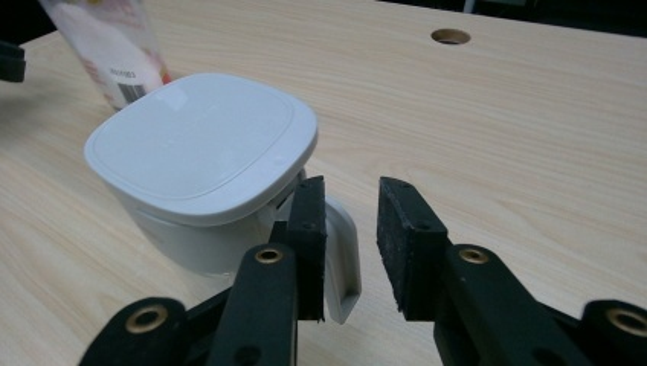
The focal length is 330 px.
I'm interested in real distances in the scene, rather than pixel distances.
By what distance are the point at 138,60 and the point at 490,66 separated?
1.172 ft

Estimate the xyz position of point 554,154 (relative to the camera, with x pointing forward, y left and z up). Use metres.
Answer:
(0.274, -0.193, 0.023)

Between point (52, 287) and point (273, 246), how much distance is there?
22.5 centimetres

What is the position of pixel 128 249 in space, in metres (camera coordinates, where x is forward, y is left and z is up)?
(0.232, 0.137, -0.047)

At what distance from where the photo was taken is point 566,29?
42.5 cm

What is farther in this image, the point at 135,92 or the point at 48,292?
the point at 135,92

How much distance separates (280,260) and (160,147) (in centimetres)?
8.6

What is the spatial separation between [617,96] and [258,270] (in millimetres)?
410

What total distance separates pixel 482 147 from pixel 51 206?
36.0cm

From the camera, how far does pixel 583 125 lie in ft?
0.975

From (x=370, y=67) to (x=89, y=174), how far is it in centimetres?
30.4

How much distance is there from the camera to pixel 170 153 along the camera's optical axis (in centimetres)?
12.7

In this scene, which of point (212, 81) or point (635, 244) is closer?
point (212, 81)

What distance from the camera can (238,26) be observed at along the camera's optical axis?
0.486 meters

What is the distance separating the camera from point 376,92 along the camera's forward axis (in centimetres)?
34.9

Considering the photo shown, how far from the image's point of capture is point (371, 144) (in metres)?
0.295

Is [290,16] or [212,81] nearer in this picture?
[212,81]

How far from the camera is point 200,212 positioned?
107 mm

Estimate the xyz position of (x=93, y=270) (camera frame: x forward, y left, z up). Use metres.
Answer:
(0.222, 0.155, -0.060)

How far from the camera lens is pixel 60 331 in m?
0.196

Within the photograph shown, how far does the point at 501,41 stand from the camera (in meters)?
0.413

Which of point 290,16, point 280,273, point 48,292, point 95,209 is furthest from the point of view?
point 290,16

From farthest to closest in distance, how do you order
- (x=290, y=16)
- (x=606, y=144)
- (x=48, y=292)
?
(x=290, y=16) → (x=606, y=144) → (x=48, y=292)
